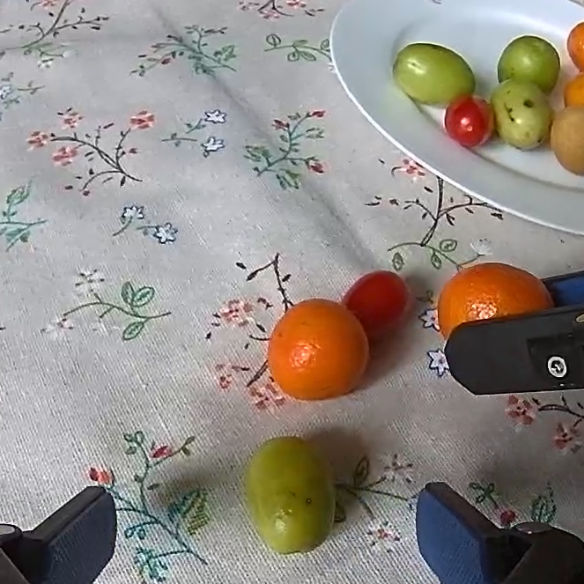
If x-coordinates increased from the right edge toward the left edge, would the oval green plum-like fruit at x=289, y=492 have a lower x-coordinate than the held mandarin at x=490, y=299?
no
In standard pixel coordinates, does the oval green plum-like fruit at x=289, y=492 have a smaller x-coordinate than the held mandarin at x=490, y=299?
yes
